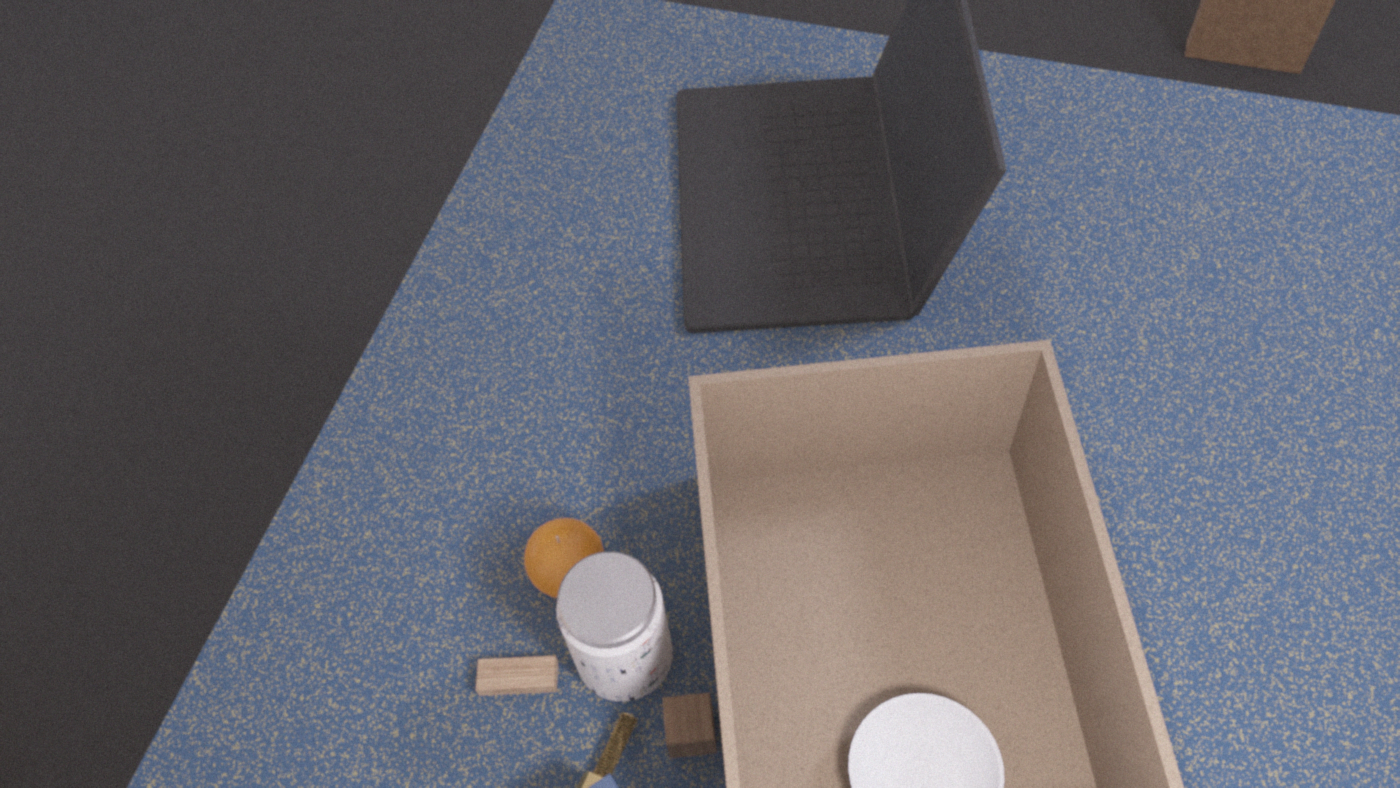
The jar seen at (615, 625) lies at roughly 90.7cm from the camera.
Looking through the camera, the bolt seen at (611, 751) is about 97.0cm away.
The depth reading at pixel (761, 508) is 109.9cm.
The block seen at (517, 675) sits 101.2cm from the camera.
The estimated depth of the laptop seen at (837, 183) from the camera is 129.8cm.
